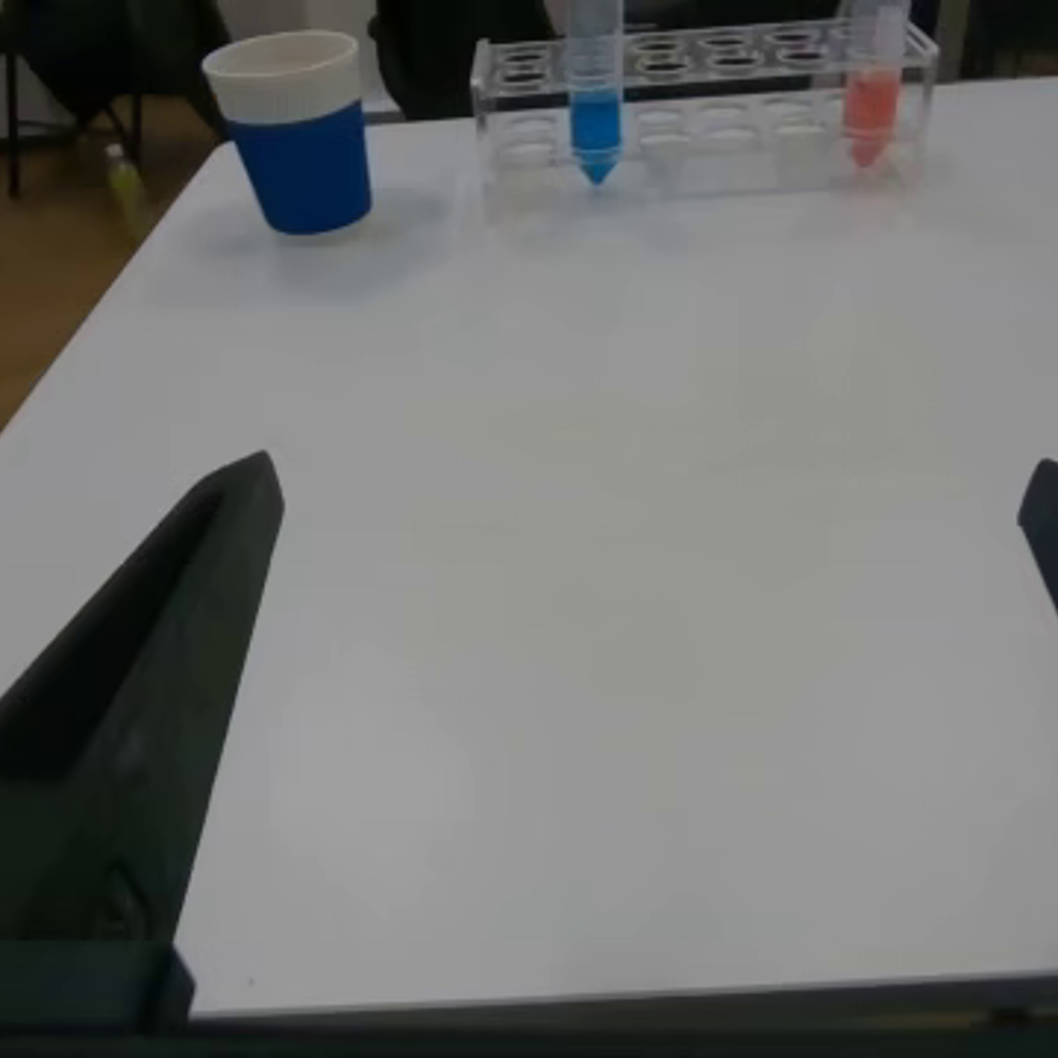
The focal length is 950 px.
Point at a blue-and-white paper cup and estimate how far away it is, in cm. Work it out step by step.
Position in the image: (283, 74)
Edge pixels: (232, 140), (364, 126)
Apparent size = √((364 - 232)² + (140 - 126)²) = 133 px
True size ≈ 6.6 cm
Depth = focal length × true size / apparent size = 950 × 6.6 / 133 = 47.1 cm
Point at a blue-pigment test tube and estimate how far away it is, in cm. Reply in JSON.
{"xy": [589, 107], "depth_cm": 50.0}
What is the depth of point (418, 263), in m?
0.489
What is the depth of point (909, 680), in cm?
27.4
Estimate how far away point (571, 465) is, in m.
0.358
